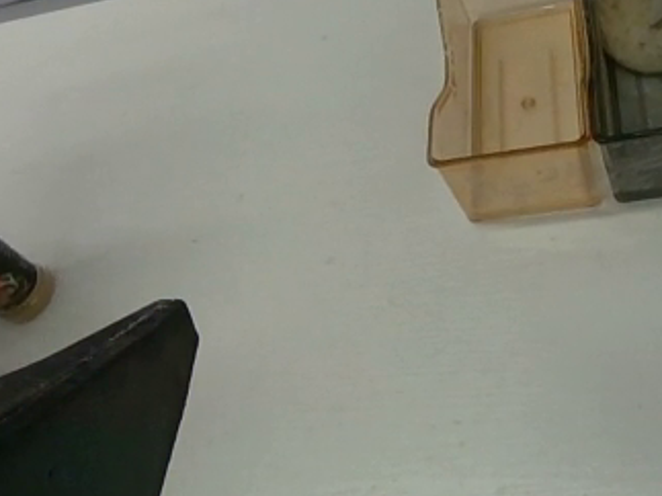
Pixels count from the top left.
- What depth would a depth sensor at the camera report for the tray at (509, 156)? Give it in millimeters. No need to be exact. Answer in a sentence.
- It's 376 millimetres away.
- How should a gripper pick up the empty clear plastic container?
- Grip one of its thin walls gently and lift it straight up so the plastic doesn't crack.
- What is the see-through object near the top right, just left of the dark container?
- An orange-tinted plastic bin
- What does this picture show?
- A mostly bare white surface is seen from above, with two see-through plastic containers at the upper right, part of a dark object with a tan end at the left edge, and a black gripper finger at the lower left.
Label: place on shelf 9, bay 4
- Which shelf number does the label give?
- The label gives shelf 9.
